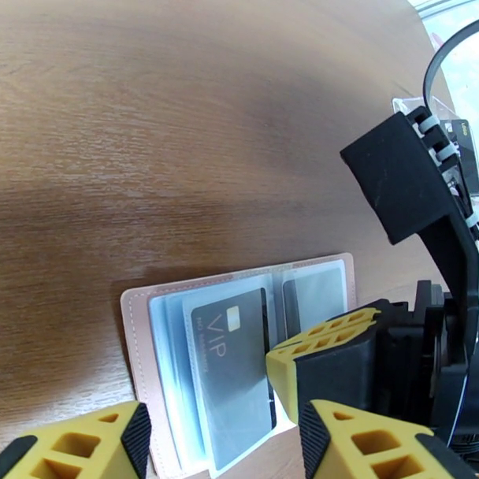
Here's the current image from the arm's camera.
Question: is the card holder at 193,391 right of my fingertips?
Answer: Nope

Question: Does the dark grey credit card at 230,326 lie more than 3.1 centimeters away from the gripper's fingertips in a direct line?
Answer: Yep

